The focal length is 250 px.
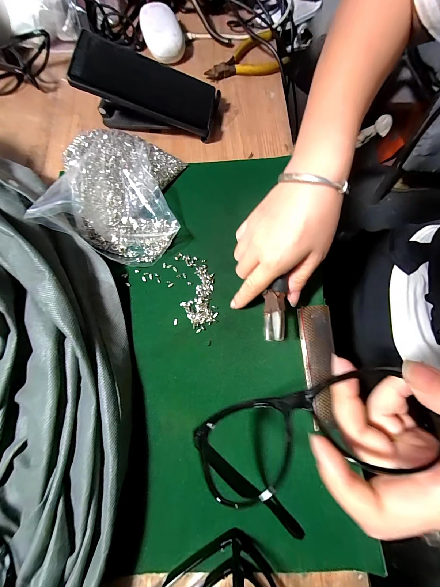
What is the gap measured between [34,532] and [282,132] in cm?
49.0

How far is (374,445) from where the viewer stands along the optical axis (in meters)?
0.14

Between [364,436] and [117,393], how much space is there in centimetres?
19.8

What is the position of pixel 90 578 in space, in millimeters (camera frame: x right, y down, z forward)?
(-98, 216, 191)

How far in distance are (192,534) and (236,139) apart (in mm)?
434

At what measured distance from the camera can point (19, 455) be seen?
0.788 ft

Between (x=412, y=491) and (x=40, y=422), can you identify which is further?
(x=40, y=422)

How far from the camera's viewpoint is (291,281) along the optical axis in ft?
0.77

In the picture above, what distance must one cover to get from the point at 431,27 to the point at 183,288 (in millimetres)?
297

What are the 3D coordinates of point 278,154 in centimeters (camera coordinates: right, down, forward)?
(7.6, -18.2, 33.0)

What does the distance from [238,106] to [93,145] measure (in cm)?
20.5

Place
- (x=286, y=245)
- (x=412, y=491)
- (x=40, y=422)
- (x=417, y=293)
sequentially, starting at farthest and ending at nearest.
1. (x=417, y=293)
2. (x=40, y=422)
3. (x=286, y=245)
4. (x=412, y=491)

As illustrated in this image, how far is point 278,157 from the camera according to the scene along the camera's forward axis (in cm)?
32.5

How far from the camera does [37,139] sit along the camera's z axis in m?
0.35

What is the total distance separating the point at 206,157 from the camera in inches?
13.15

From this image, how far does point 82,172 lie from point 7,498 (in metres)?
0.34

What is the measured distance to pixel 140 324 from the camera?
0.28 meters

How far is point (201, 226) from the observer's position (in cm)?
30.6

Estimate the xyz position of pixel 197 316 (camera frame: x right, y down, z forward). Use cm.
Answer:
(-2.5, 2.5, 27.4)

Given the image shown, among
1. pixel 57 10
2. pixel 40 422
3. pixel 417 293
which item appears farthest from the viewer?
pixel 57 10

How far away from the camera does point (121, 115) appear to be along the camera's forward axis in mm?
339

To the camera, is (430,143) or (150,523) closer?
(150,523)

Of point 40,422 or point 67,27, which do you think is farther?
point 67,27
